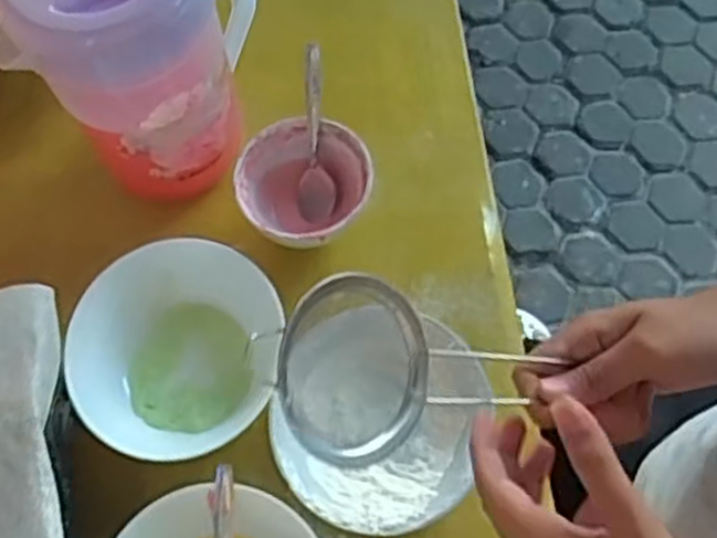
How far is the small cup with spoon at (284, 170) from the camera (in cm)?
64.0
